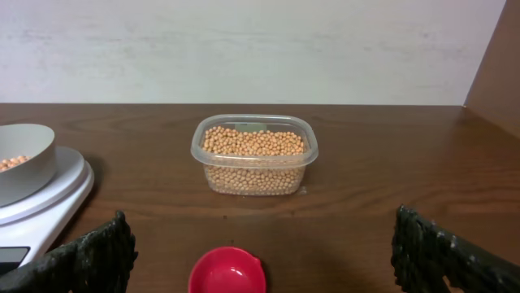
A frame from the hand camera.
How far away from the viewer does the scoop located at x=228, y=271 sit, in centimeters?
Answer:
24.0
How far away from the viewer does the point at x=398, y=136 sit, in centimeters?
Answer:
49.9
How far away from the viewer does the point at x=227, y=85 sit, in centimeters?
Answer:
58.1
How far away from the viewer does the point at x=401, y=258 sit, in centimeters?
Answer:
8.5
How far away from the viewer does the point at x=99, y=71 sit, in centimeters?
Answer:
54.5
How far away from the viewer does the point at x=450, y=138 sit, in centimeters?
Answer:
49.8
